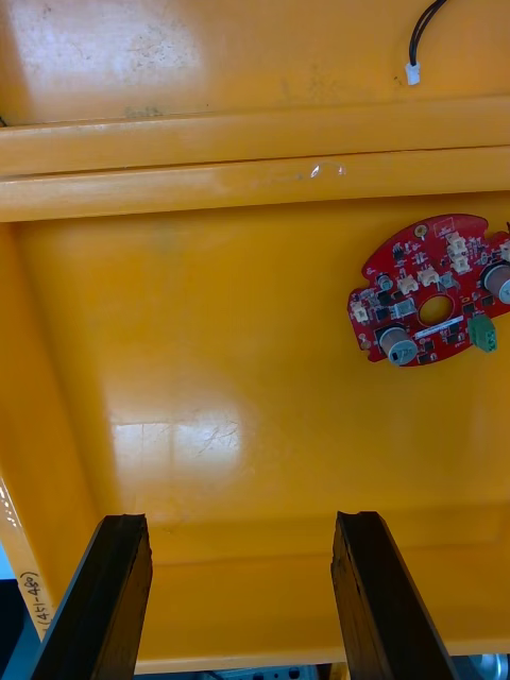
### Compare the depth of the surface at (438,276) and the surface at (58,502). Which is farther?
the surface at (58,502)

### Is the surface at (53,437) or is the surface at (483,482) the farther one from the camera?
the surface at (483,482)

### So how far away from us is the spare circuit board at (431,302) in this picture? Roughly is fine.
23 centimeters

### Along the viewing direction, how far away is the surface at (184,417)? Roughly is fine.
27 centimeters

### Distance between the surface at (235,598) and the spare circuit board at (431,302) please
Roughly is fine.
24 centimeters

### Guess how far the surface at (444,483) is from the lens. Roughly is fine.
29 centimeters

